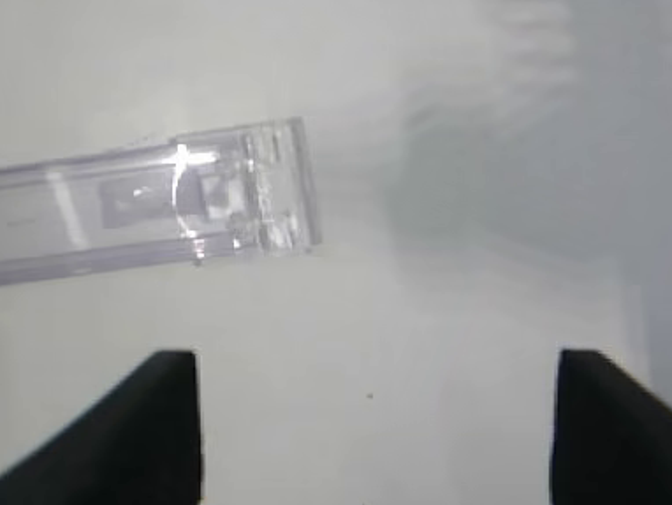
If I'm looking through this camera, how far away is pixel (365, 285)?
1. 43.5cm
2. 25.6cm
2.
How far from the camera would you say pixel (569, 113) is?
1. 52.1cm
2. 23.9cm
2.
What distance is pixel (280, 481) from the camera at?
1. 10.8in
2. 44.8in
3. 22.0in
1.
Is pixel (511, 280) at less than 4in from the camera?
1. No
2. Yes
1.
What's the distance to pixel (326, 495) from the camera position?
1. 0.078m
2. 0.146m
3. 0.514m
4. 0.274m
4.
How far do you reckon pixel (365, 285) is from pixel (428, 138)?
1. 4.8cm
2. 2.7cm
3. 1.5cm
1.
